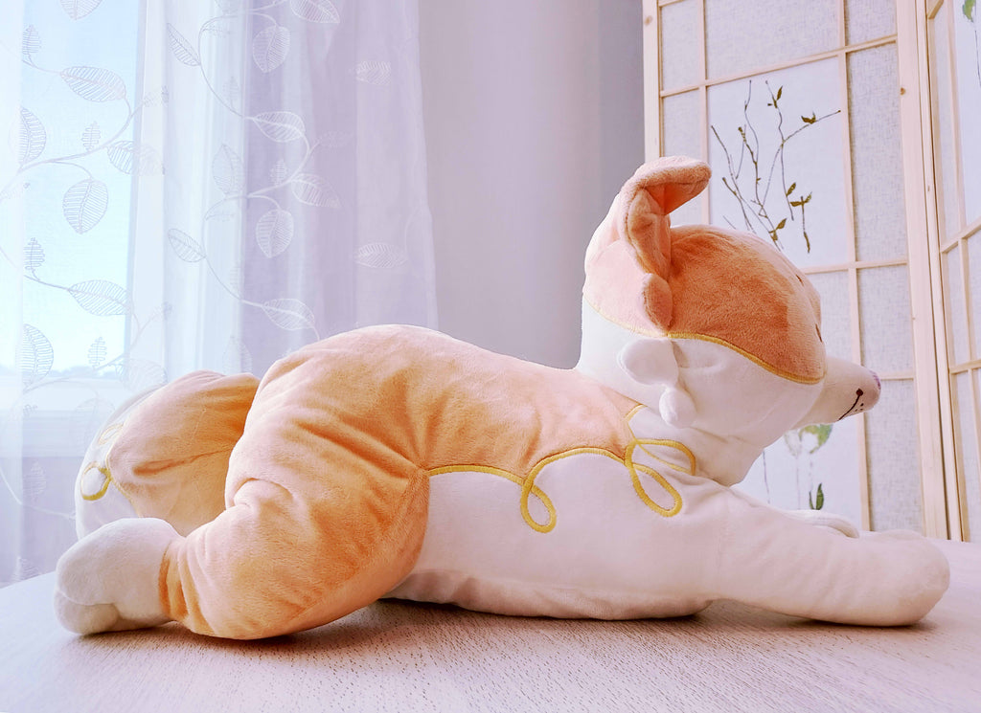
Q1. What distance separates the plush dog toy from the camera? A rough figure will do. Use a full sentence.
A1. Relative to the camera, the plush dog toy sits at a depth of 730 millimetres.

